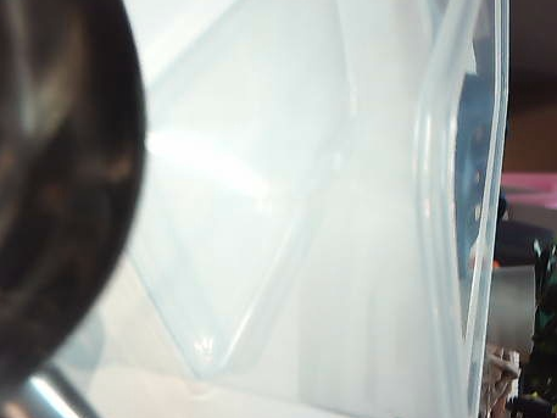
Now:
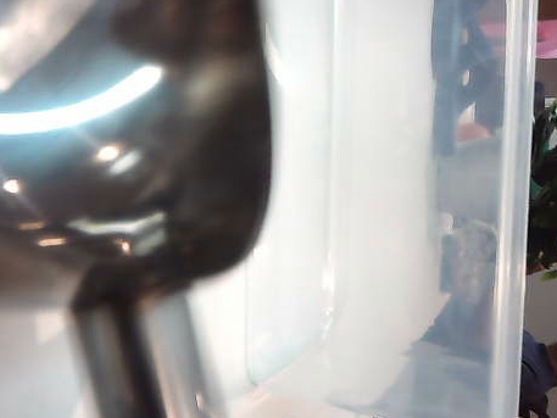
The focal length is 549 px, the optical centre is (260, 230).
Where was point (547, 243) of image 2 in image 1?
[556, 370]
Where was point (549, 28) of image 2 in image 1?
[556, 181]
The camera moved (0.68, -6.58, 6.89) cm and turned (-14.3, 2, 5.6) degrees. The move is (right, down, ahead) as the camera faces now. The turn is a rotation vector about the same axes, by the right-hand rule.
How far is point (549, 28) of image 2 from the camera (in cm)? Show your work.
In image 1: (556, 181)
Lens distortion: small
Corrected for the turn = (556, 181) rotated by (14.3, -2, -5.6) degrees = (536, 9)
Parallax in y = 9 - 28 = -19 px
Pixels from centre = 9 - 230 = -221 px
Depth = (focal length * move down - pixels from centre * move ahead) / parallax = (549 * (-6.58) - (-221) * 6.89) / (-19) = (-3612.42 - (-1522.69)) / (-19) = -2089.73 / (-19) = 110.0 cm
